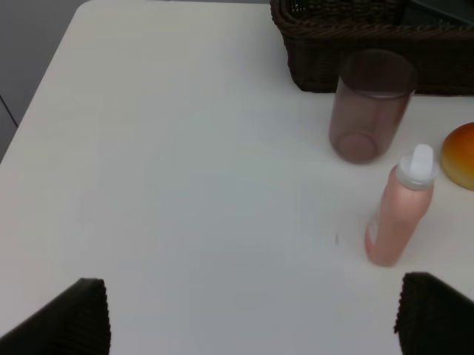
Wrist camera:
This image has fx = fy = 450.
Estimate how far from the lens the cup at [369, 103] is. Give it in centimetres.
about 39.4 centimetres
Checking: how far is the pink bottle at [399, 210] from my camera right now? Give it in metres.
about 0.336 metres
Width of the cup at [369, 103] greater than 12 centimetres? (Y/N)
N
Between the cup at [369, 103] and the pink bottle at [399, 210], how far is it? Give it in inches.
about 4.2 inches
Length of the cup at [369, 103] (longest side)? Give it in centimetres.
about 11.2 centimetres
